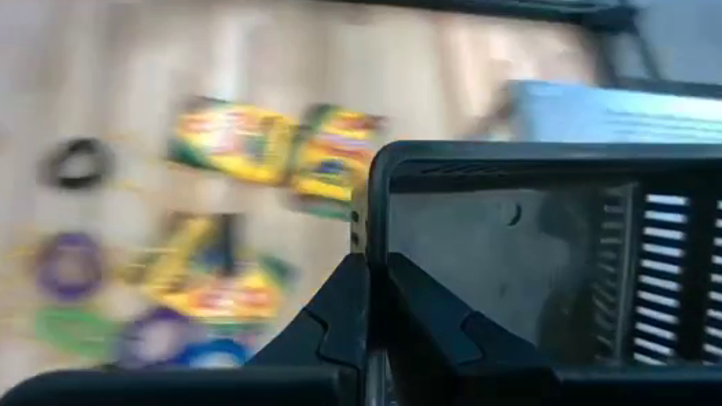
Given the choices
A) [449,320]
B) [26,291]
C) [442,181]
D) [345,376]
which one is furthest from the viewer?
[26,291]

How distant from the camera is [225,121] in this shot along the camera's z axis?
419 millimetres

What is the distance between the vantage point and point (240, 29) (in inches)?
18.34

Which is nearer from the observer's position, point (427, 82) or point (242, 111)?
point (242, 111)

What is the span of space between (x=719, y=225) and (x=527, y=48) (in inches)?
16.28

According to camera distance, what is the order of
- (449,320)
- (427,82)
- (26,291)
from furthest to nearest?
(427,82) → (26,291) → (449,320)

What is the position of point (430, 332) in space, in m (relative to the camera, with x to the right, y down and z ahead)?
(0.010, 0.020, 0.069)

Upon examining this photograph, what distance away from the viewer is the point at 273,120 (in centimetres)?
42.9

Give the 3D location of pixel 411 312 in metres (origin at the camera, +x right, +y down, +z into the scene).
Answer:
(0.008, 0.019, 0.077)

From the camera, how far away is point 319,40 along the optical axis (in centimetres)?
48.0

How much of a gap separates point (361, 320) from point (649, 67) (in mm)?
608

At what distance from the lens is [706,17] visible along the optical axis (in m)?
0.61

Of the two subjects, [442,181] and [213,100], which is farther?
[213,100]

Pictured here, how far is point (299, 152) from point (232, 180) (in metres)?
0.07

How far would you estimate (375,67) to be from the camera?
480mm

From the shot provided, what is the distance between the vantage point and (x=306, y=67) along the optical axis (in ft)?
1.52

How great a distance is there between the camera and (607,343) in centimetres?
18.6

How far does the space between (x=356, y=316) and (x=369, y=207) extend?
0.03 m

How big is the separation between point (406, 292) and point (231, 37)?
443 millimetres

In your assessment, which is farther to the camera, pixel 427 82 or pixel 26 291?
pixel 427 82

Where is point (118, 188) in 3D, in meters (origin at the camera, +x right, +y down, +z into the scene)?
(-0.207, -0.012, 0.373)

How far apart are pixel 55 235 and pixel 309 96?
256 mm

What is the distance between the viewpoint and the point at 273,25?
0.48 meters
